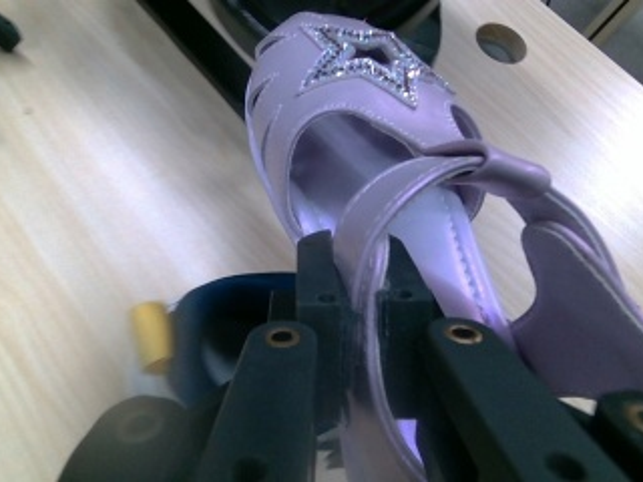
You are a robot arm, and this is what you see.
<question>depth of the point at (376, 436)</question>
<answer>around 81 mm</answer>
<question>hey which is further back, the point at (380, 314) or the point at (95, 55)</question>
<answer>the point at (95, 55)</answer>
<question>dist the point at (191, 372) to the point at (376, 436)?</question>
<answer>around 153 mm</answer>
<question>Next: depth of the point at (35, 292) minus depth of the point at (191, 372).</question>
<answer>around 32 mm</answer>
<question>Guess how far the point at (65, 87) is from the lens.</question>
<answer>around 300 mm</answer>
